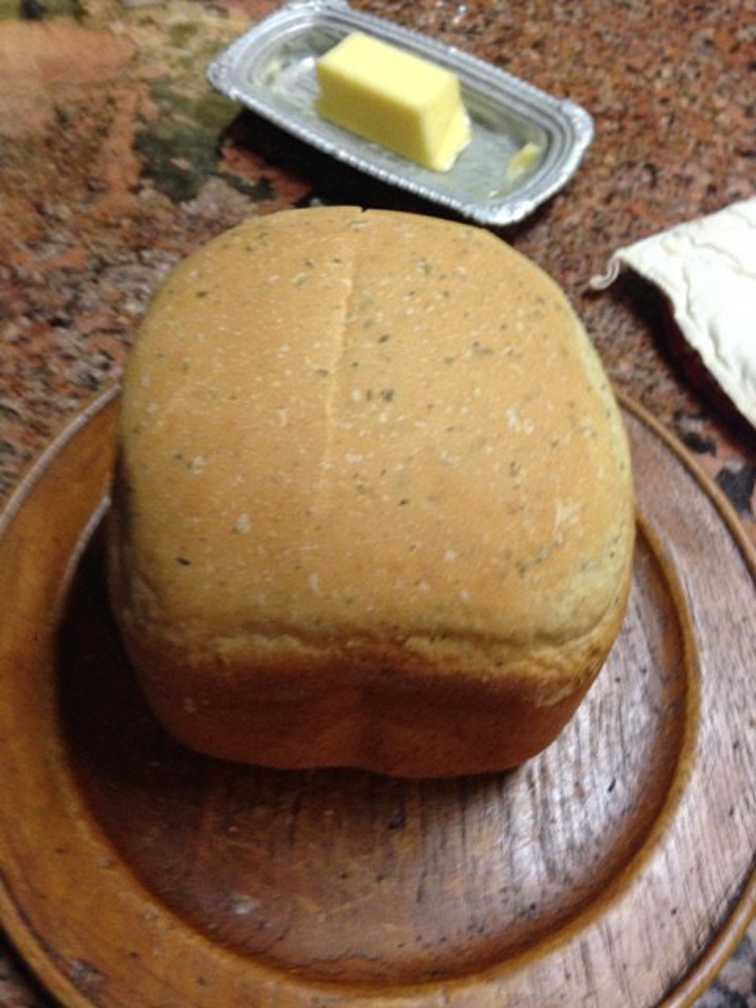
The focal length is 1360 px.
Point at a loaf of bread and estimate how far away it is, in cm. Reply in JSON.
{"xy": [369, 500], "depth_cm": 34.3}
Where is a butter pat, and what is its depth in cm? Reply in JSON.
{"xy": [394, 100], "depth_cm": 55.6}
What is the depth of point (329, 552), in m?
0.341
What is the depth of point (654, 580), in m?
0.436
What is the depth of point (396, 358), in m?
0.356
